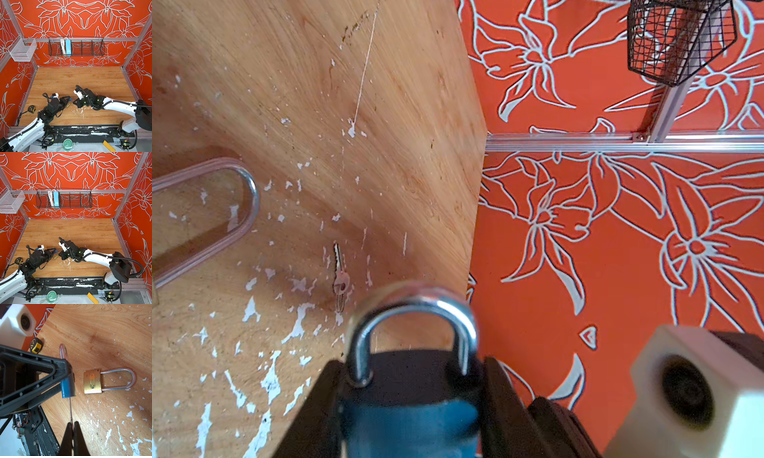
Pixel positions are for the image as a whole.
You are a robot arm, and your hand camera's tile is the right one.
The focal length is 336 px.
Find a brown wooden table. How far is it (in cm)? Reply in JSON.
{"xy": [211, 28], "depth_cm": 18.4}
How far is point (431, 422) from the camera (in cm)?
7.9
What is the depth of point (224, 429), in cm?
19.8
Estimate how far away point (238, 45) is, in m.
0.199
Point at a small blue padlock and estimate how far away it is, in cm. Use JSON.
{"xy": [411, 419], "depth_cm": 7.8}
